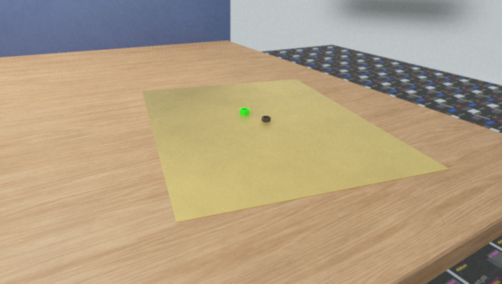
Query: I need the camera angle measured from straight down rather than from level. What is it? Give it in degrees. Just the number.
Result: 64
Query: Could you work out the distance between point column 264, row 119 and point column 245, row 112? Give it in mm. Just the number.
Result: 42
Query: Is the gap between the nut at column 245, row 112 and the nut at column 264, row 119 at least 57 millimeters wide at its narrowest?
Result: nope
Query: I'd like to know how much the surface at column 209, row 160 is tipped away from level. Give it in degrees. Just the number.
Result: 0
